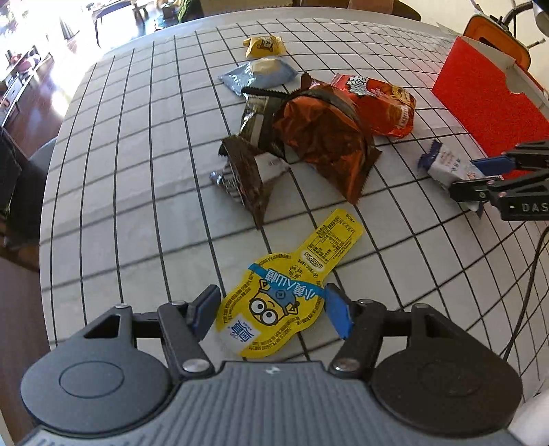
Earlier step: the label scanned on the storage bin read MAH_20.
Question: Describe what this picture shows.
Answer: A dark gripper reaches around a yellow item with a cartoon dog on a white table with a dark grid pattern, with shiny wrapped items and a red box farther back and part of another gripper at the right.

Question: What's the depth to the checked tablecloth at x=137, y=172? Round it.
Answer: 21 cm

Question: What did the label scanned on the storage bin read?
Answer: The label on the storage bin read MAH_20.

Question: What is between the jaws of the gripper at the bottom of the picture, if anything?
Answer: A yellow item with a cartoon dog

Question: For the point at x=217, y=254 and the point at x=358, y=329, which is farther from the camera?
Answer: the point at x=217, y=254

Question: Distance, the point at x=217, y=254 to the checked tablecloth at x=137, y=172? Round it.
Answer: 11 cm

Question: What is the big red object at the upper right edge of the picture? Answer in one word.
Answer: Box

